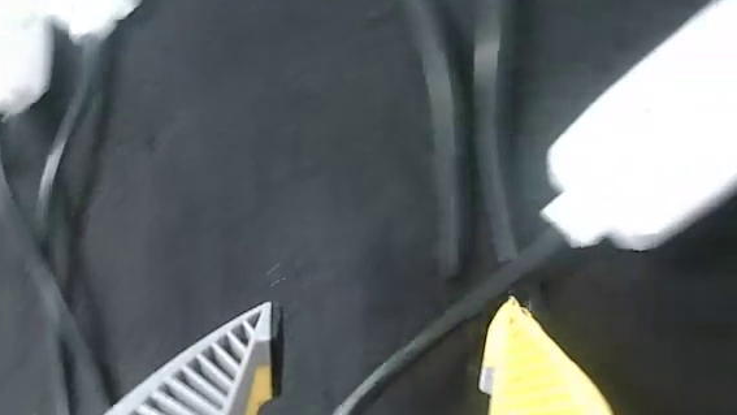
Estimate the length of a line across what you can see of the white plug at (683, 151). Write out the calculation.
Real size ~ 3.3 cm
Edges: (621, 78), (721, 196)
Size in pixels = sqrt((721 - 621)**2 + (196 - 78)**2) = 155 px
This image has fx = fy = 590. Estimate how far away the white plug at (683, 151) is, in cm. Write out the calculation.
Distance from the camera = focal length * real size / size in pixels = 590 * 3.3 / 155 = 12.6 cm
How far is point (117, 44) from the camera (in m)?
0.209
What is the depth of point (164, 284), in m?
0.180
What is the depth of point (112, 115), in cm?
20.2
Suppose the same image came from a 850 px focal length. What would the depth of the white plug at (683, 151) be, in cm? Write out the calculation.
Distance from the camera = focal length * real size / size in pixels = 850 * 3.3 / 155 = 18.1 cm
